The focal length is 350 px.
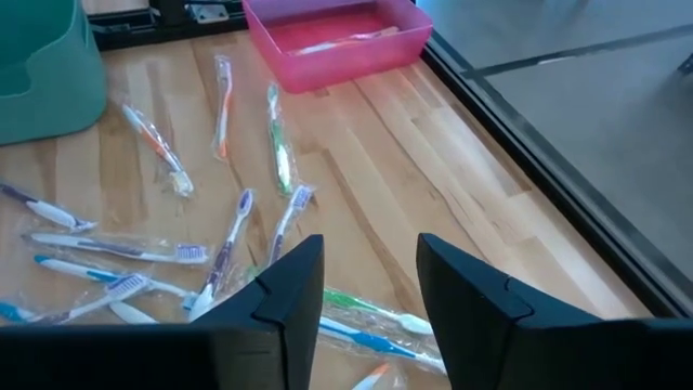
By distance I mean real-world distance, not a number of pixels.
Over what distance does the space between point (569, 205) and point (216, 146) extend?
435 mm

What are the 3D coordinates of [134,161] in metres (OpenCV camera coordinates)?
(-0.247, -0.035, 0.413)

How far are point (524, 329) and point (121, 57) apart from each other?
63.2 cm

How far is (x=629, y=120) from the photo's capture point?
193.1 cm

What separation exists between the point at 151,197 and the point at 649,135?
7.851 ft

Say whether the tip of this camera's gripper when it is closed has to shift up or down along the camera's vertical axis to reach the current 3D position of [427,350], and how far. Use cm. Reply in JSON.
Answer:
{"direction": "down", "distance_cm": 12.2}

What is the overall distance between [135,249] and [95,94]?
0.214 metres

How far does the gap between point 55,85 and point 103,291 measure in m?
0.229

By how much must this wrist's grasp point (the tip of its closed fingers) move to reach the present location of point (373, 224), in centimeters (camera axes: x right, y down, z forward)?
(2.1, 1.8, 28.5)

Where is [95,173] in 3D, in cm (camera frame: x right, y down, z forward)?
(-28.3, -2.1, 39.8)

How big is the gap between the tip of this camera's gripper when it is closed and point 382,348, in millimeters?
234

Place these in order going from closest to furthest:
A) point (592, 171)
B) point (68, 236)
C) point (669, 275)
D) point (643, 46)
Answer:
1. point (68, 236)
2. point (669, 275)
3. point (592, 171)
4. point (643, 46)

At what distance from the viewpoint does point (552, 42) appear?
7.649ft

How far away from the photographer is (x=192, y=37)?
567 mm

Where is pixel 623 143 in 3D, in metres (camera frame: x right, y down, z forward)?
(1.451, -0.252, 1.815)

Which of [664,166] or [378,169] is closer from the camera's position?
[378,169]

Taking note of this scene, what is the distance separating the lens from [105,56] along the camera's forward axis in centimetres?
52.2

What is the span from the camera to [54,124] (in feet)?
1.326

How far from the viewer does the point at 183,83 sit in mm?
501

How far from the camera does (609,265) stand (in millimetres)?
389

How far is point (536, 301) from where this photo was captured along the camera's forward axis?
0.065 m

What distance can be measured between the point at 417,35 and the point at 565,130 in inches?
65.67

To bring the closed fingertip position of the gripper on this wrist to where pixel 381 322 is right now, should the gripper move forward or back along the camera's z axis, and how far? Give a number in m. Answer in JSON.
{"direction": "forward", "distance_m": 0.215}

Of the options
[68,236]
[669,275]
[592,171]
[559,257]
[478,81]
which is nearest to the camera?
[68,236]

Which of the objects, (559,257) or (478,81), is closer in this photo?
(559,257)

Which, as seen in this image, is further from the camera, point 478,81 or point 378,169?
point 478,81

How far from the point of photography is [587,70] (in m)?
2.173
